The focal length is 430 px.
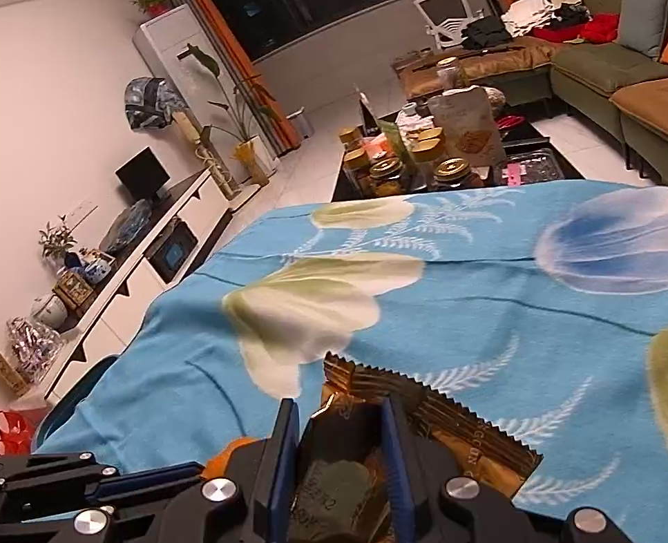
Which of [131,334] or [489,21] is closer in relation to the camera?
[131,334]

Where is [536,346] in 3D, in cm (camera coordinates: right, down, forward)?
(10.1, 3.6, 19.3)

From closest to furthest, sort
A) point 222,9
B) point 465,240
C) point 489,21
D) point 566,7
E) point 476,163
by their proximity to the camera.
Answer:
point 465,240 → point 476,163 → point 566,7 → point 489,21 → point 222,9

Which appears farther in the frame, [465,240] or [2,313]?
[2,313]

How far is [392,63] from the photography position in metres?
4.180

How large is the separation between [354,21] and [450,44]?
56.20 inches

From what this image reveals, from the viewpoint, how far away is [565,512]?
0.405 feet

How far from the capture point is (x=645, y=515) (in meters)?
0.105

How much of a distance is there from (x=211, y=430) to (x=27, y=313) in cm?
203.6

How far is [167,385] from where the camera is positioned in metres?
0.310

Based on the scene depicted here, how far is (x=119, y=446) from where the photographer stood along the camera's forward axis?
27.2cm

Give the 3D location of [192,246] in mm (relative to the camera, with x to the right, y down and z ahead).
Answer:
(-868, -164, 2512)

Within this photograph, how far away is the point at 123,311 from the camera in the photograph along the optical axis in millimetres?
1899

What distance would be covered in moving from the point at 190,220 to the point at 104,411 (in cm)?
242.7

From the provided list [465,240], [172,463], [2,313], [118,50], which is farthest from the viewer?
[118,50]

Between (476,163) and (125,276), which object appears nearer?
(476,163)

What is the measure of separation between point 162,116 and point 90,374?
288.7 centimetres

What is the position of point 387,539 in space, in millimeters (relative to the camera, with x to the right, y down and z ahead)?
(15, 75, 102)

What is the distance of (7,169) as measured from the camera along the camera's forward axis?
1754 mm

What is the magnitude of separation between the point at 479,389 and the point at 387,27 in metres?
4.672

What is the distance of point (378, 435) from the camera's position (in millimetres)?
110

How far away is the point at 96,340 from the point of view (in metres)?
1.703

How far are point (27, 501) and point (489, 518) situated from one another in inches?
8.01
